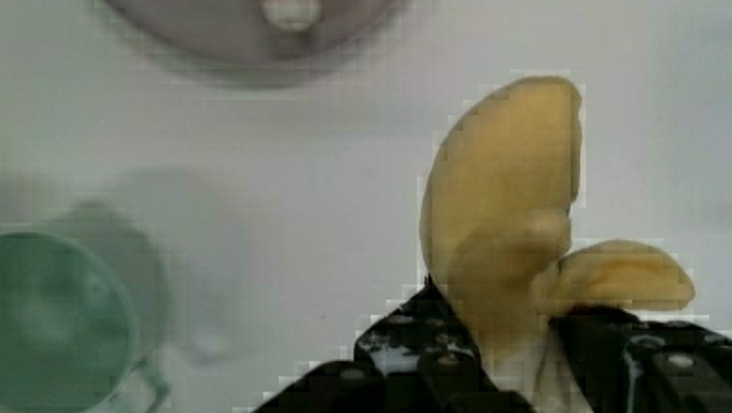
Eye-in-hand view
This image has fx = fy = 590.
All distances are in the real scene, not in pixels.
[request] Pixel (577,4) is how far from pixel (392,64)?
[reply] Roughly 13.9 centimetres.
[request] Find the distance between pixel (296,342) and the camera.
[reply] Roughly 41.4 centimetres.
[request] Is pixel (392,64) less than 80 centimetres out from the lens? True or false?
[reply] True.
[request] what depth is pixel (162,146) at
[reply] Roughly 42.8 centimetres.
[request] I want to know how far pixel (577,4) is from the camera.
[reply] Roughly 41.9 centimetres.
